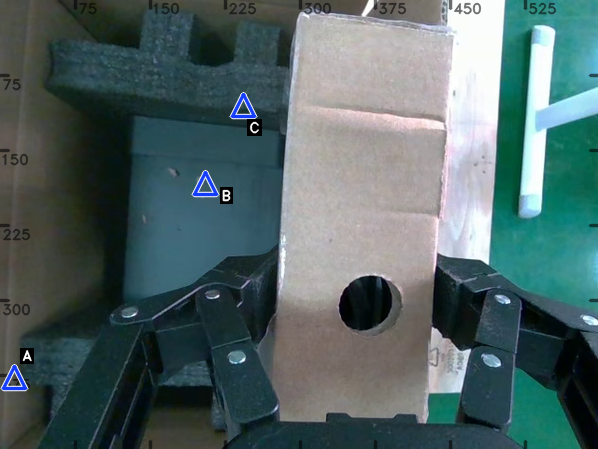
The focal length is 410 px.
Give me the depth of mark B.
About 48.7 cm.
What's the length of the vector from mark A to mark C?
Looks like 30.0 cm.
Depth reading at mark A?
Depth: 35.1 cm.
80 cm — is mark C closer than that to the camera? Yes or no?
yes
